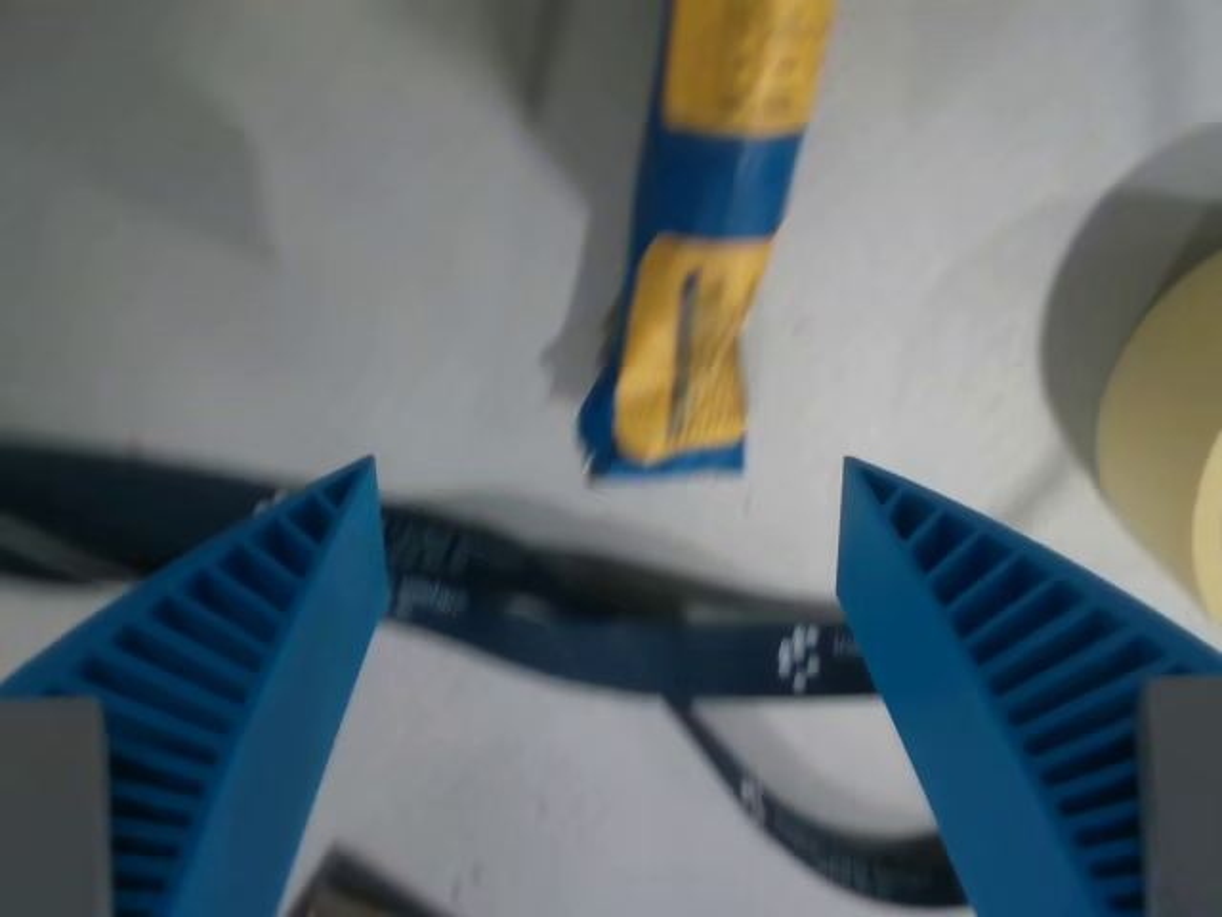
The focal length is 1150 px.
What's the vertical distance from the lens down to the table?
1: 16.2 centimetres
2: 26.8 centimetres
2
